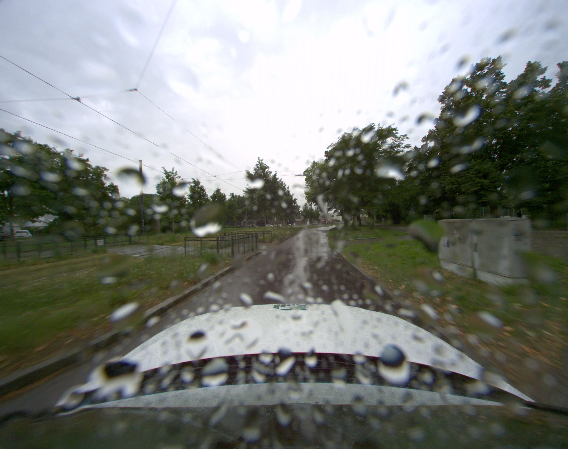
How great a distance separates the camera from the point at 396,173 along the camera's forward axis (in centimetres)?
2383

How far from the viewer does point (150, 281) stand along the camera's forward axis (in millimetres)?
4897

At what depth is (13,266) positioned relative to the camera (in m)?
8.39

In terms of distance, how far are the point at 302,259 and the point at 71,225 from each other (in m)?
29.7

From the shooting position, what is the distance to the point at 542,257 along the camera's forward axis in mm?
5702

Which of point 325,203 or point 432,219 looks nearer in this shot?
point 432,219

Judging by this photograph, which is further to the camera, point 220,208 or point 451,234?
point 220,208

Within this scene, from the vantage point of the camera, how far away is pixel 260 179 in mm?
19881

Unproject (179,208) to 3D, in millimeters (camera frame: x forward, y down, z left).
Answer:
(22614, -1513, 11516)

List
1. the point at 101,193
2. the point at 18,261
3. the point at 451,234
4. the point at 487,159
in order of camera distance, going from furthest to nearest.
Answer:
the point at 101,193, the point at 487,159, the point at 18,261, the point at 451,234

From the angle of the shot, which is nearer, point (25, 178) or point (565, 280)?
point (565, 280)

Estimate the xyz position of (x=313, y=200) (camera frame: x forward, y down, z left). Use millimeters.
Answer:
(38028, -4040, -4467)

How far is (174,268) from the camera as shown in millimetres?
5817

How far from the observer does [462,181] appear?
1701 centimetres

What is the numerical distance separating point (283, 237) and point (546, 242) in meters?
15.8

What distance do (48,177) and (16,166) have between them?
2.18m

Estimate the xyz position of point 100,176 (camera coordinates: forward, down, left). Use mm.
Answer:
(24962, -5413, 21979)

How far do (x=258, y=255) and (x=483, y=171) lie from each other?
1772 centimetres

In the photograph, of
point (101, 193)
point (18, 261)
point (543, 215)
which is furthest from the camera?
point (543, 215)

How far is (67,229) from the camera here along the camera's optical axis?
22802 millimetres

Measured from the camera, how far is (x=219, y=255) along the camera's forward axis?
7.72 metres

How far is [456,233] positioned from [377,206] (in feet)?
56.6

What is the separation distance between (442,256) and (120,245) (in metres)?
20.1
